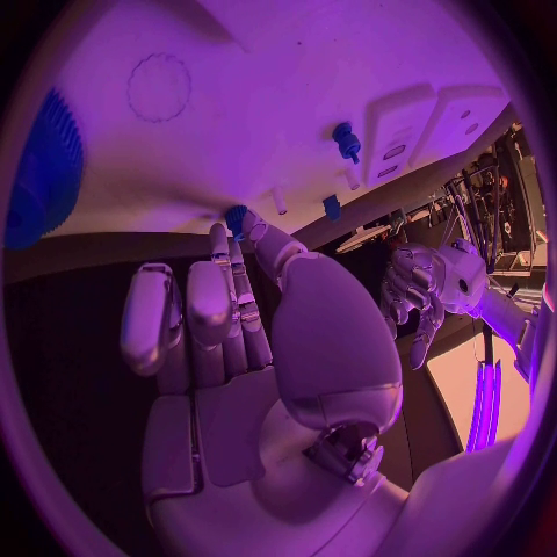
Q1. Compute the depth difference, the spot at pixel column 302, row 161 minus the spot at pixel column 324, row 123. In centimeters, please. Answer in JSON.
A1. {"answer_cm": 3.0}

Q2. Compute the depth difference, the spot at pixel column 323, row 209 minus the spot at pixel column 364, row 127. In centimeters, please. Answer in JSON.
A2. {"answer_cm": 13.7}

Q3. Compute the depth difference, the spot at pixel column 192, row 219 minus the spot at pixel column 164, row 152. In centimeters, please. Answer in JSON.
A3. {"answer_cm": 6.2}

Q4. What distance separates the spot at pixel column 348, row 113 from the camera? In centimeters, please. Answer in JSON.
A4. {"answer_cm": 6.6}

